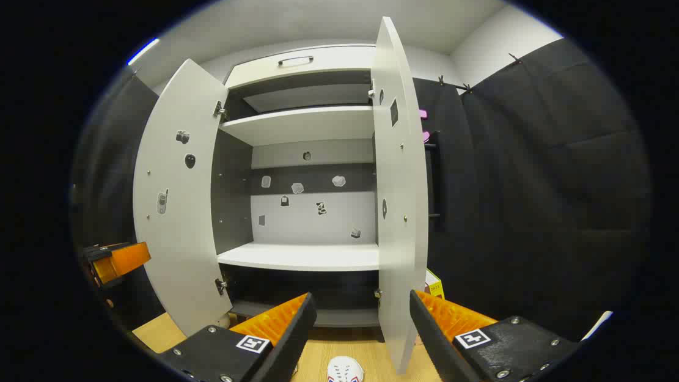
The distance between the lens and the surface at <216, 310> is 37cm.
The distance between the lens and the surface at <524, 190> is 61cm.
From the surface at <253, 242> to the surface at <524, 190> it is 123cm.
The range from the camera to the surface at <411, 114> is 20cm.
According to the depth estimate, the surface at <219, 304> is 39cm from the camera.
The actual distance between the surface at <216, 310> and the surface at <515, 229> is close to 124cm.
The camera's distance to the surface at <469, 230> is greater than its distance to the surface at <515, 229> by 24cm.
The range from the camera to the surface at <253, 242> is 70cm.
